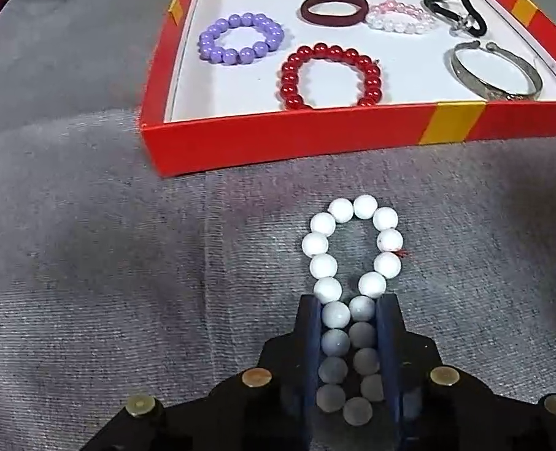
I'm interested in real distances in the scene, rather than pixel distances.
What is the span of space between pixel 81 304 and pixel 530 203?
19.9cm

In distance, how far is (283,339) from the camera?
0.329 feet

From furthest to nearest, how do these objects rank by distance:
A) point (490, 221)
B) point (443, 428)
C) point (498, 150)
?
point (498, 150), point (490, 221), point (443, 428)

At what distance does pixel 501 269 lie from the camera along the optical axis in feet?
0.42

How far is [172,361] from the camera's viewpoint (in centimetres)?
12.2

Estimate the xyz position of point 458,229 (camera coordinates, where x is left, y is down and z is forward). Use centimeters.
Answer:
(-7.3, 0.2, 14.0)

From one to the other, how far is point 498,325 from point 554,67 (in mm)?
207

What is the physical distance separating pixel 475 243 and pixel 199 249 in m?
0.11

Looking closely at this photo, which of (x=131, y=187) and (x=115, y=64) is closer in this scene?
(x=131, y=187)

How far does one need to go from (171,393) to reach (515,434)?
0.10 metres

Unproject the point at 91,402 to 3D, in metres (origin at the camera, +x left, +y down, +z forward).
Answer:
(0.070, 0.063, 0.114)

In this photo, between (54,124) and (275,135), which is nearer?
(275,135)

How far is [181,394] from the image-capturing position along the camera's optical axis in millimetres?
116

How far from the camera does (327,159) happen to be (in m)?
0.17

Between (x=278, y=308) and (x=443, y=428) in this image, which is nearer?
(x=443, y=428)

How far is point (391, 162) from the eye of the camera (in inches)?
6.39

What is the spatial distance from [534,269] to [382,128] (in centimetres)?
8.9

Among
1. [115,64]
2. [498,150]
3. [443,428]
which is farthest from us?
[115,64]

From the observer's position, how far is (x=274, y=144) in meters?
0.16

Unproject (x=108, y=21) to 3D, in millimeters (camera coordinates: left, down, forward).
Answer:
(156, -172, 270)

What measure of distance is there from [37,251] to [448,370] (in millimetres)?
170

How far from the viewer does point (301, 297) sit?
0.400ft

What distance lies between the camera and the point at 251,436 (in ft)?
0.22
